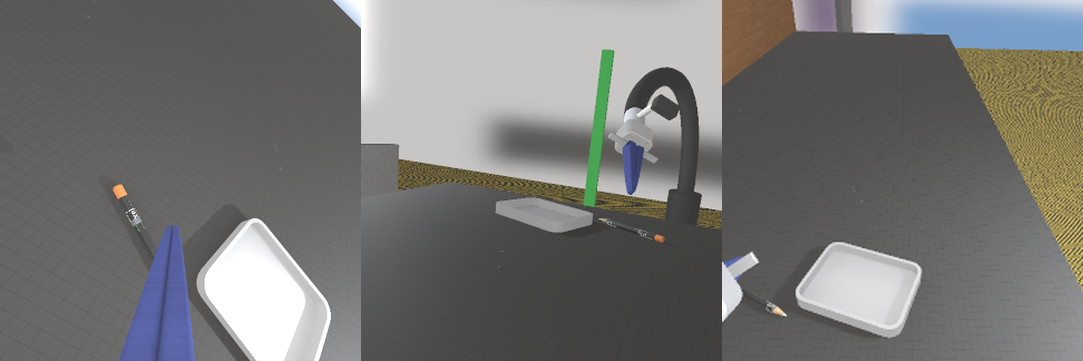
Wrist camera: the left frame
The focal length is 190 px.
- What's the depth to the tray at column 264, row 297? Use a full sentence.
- The estimated depth of the tray at column 264, row 297 from the camera is 21.7 cm.
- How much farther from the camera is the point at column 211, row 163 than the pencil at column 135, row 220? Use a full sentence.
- The range offset of the point at column 211, row 163 beyond the pencil at column 135, row 220 is 7.7 cm.
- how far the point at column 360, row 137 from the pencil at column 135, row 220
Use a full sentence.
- From the point at column 360, row 137 to the pencil at column 135, row 220 it is 65.2 cm.
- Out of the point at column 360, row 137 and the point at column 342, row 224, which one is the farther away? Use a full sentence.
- Seen from the camera, of the point at column 360, row 137 and the point at column 342, row 224 the further one is the point at column 360, row 137.
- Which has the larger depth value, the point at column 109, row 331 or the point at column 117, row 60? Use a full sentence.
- Between the point at column 109, row 331 and the point at column 117, row 60, the object deeper in the scene is the point at column 117, row 60.
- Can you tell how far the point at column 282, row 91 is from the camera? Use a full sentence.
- In camera coordinates, the point at column 282, row 91 has a depth of 43.2 cm.
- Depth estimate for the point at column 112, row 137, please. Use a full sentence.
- The distance between the lens and the point at column 112, row 137 is 22.9 cm.
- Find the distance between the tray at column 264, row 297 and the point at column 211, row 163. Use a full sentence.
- The distance separating the tray at column 264, row 297 and the point at column 211, row 163 is roughly 17.7 cm.
